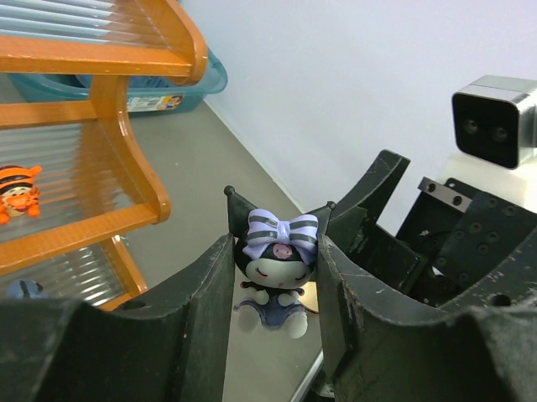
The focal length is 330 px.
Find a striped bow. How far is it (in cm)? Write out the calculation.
Location: (267, 230)
Edge pixels: (247, 233), (317, 239)
Size in the image = √((317 − 247)² + (239 − 233)²) = 70 px
Physical size ≈ 2.8 cm
Depth = focal length × physical size / size in the image = 330 × 2.8 / 70 = 13.2 cm
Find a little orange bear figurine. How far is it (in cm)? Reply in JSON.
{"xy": [19, 193], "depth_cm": 21.4}
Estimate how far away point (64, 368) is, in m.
0.033
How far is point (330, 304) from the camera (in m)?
0.096
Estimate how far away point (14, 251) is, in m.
0.223
